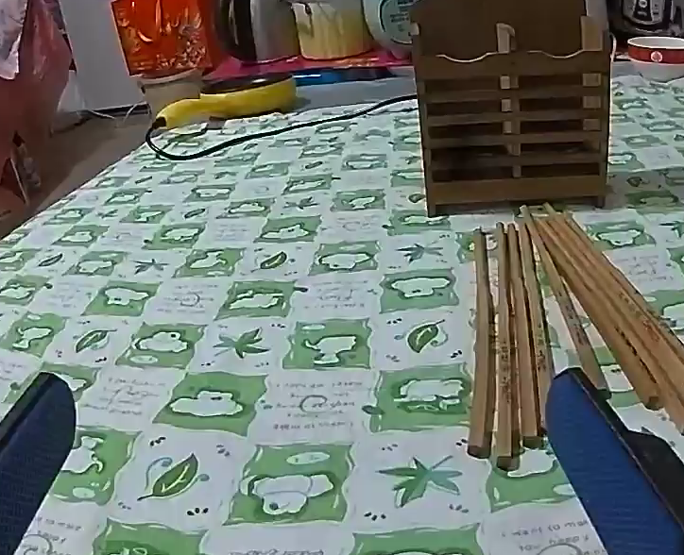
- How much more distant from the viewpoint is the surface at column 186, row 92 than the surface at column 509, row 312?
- Just about 175.2 centimeters.
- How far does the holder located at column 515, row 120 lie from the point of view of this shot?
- Close to 39.2 centimeters.
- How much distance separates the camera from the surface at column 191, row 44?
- Roughly 200.7 centimeters.
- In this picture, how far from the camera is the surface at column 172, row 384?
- The depth is 27.7 centimeters.
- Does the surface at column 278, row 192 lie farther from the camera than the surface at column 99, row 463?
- Yes.
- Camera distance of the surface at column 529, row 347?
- Maybe 27.0 centimeters.
